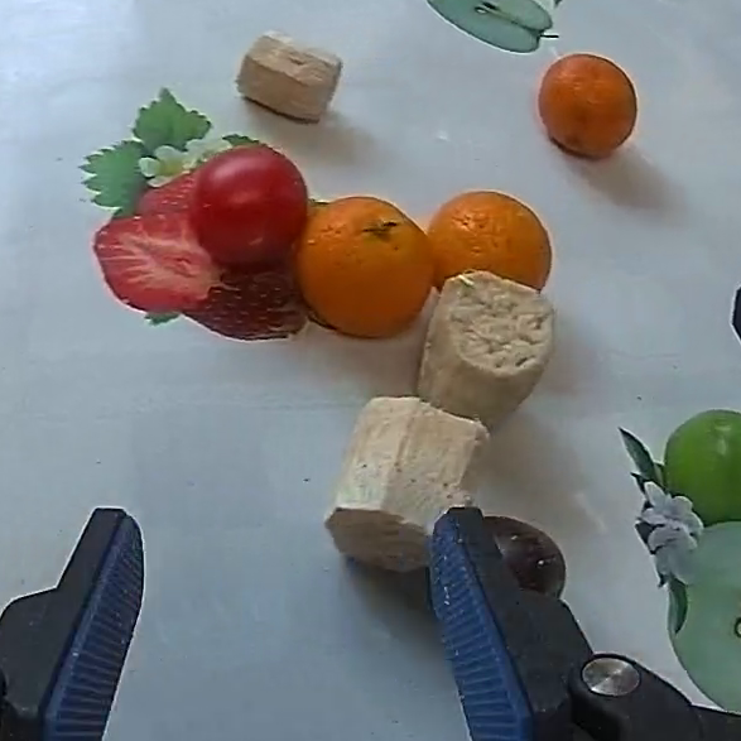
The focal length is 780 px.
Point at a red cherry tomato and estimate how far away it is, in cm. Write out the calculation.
Pixel: (249, 207)
Edge pixels: (249, 145), (249, 266)
Size in the image = 266 - 145 = 121 px
True size ≈ 3.1 cm
Depth = focal length × true size / size in the image = 780 × 3.1 / 121 = 20.0 cm
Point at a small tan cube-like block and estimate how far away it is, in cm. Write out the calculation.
Pixel: (284, 77)
Edge pixels: (242, 58), (332, 95)
Size in the image = √((332 - 242)² + (95 - 58)²) = 97 px
True size ≈ 3.0 cm
Depth = focal length × true size / size in the image = 780 × 3.0 / 97 = 24.1 cm
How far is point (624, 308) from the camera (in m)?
0.22
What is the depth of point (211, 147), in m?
0.23
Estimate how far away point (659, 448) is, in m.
0.19
